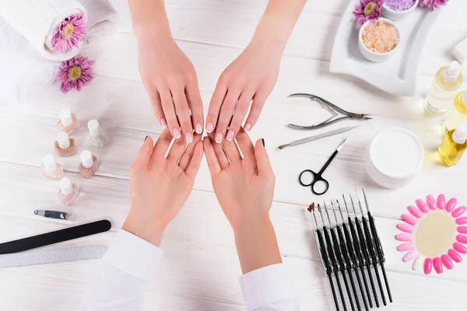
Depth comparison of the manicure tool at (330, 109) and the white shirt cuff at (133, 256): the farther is the manicure tool.
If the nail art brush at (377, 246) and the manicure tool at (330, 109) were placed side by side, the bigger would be the nail art brush.
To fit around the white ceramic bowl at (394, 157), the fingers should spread 86 mm.
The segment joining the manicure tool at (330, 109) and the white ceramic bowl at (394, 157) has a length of 122 mm.
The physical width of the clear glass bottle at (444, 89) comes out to 37 mm.
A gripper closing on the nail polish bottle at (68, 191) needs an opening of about 28 mm.
